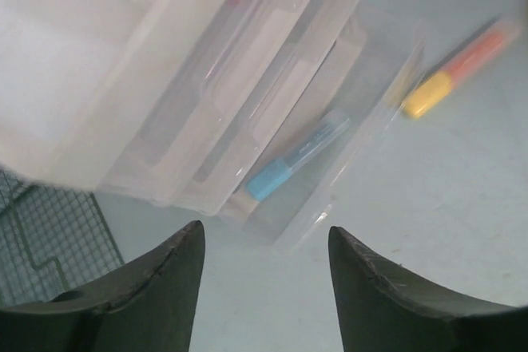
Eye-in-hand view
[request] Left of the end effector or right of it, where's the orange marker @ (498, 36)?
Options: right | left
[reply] right
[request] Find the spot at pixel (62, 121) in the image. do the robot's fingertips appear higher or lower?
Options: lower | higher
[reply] lower
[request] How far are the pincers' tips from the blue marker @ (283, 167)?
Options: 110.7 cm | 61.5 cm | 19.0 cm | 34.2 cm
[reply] 19.0 cm
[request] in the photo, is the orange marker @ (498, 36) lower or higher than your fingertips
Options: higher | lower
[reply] higher
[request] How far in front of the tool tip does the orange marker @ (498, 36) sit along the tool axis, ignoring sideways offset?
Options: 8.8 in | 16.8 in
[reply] 8.8 in
